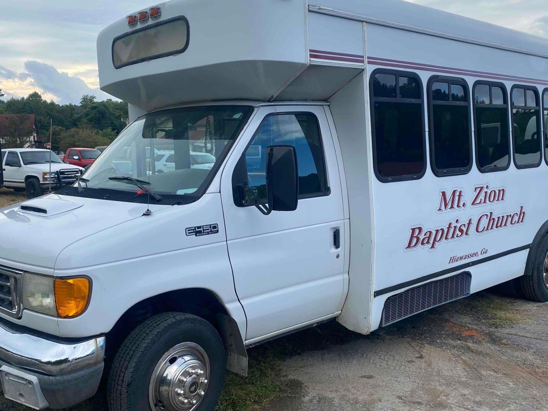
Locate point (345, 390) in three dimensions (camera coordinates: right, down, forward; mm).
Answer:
(577, 1493, 4456)

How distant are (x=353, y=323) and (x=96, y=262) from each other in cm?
234

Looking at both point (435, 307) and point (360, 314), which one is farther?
point (435, 307)

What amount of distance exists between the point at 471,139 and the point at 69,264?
4006 mm

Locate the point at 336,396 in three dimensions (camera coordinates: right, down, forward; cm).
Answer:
(50, 151, 436)

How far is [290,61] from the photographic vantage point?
381 cm

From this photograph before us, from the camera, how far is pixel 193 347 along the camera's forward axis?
362 cm

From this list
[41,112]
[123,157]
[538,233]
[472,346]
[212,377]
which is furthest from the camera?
[41,112]

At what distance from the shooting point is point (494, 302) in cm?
689

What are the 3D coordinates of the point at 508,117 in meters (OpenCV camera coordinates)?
(2.53, -0.95, 5.95)

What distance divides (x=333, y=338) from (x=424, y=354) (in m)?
0.90

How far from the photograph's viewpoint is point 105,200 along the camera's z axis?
12.7ft

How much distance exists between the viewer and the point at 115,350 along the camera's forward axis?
3.61m

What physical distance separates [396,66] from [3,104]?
71.5 m

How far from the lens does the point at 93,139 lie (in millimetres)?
35675

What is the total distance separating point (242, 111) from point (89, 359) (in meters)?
1.99

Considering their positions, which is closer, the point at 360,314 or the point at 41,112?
the point at 360,314

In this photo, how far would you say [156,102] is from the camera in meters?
4.75

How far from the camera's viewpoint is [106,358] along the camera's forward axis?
11.9 ft

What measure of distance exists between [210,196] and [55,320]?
1208 millimetres

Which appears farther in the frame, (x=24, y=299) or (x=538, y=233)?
(x=538, y=233)

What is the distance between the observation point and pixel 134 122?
4869 mm

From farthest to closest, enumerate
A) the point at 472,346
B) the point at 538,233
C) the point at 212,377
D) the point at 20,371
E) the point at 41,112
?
the point at 41,112
the point at 538,233
the point at 472,346
the point at 212,377
the point at 20,371
